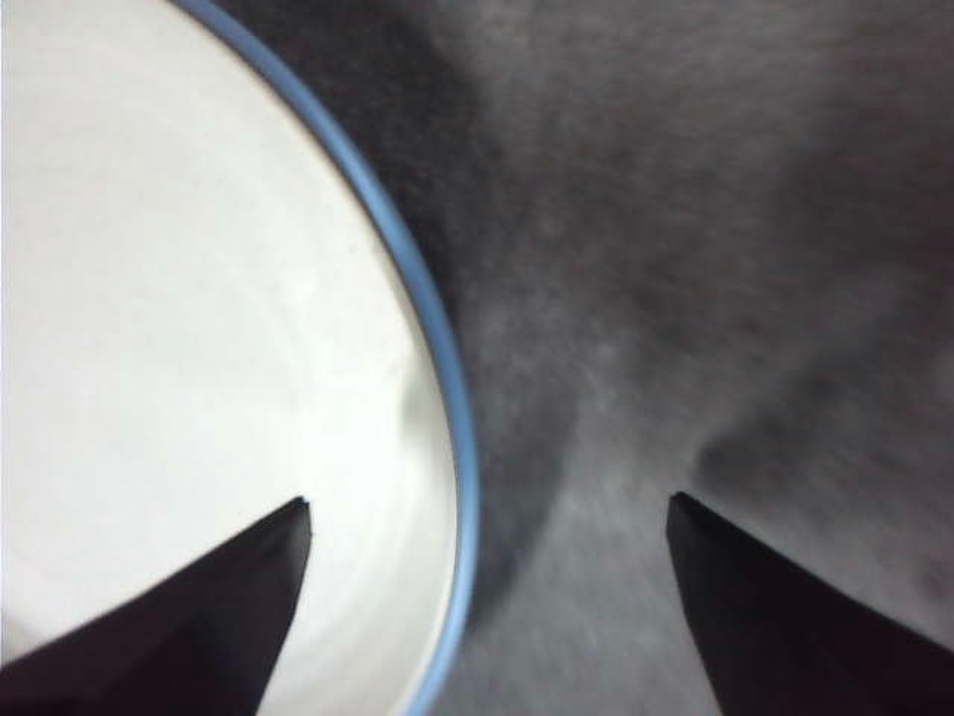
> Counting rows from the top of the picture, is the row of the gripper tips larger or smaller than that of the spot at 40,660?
The row number is smaller for the gripper tips.
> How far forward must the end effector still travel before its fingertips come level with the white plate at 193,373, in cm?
Estimated 3.9cm.
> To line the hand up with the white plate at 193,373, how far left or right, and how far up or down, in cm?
6.9cm left and 1.2cm up in the gripper frame.
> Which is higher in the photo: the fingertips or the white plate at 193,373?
In the photo, the white plate at 193,373 appears higher than the fingertips.
